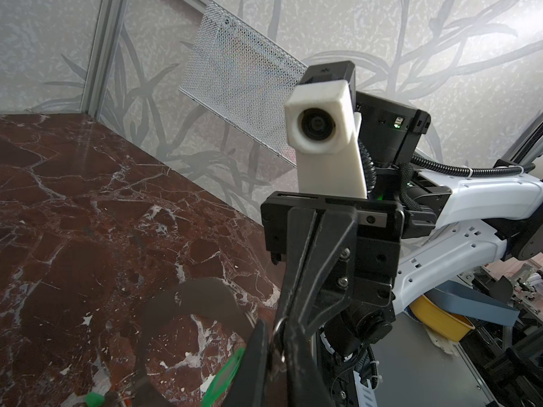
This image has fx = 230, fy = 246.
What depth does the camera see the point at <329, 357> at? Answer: Approximately 39.5 cm
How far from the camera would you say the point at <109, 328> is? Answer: Approximately 27.4 cm
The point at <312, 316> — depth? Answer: Approximately 13.0 cm
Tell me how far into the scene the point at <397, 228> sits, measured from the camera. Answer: Approximately 15.2 cm
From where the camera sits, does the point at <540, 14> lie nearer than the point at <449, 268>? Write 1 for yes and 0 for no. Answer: 0
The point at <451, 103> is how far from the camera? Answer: Approximately 54.9 cm
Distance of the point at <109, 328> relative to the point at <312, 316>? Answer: Approximately 27.0 cm
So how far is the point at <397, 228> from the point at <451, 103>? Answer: Approximately 59.0 cm
